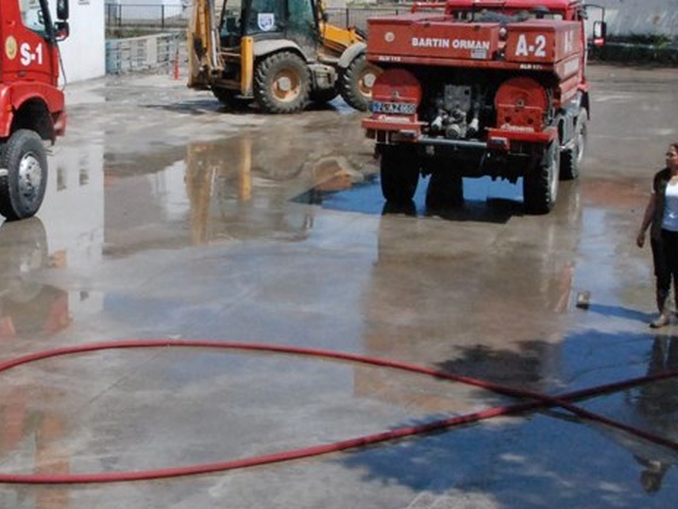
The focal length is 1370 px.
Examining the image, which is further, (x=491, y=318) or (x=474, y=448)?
(x=491, y=318)

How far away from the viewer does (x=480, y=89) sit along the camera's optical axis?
16.4 meters

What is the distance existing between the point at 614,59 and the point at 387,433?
34.5 metres

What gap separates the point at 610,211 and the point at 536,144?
192 centimetres

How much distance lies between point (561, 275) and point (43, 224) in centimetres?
579

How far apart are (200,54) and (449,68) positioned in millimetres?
10552

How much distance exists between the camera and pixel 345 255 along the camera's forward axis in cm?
1424

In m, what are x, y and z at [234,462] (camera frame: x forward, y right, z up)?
(8.08, -0.62, -1.23)

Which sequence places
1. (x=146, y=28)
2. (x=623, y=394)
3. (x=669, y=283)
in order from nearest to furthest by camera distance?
(x=623, y=394) < (x=669, y=283) < (x=146, y=28)

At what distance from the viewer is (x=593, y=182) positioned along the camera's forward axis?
19.5 meters

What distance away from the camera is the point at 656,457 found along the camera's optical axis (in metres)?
8.67

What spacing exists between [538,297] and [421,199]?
5176 millimetres

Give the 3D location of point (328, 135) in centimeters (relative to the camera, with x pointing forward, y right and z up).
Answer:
(2384, -20, 206)

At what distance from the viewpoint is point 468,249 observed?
1481 cm

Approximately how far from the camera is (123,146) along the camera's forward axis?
2182cm

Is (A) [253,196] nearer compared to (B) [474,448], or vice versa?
(B) [474,448]

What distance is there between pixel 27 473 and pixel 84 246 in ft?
21.6

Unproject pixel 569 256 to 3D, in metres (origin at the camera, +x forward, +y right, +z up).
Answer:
(14.59, 2.34, -0.02)

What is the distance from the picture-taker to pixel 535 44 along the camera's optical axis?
15681mm

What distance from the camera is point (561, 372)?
10.4 metres

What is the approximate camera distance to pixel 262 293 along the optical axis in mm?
12455

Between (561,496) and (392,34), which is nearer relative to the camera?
(561,496)

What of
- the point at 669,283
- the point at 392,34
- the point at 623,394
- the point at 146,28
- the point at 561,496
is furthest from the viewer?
the point at 146,28
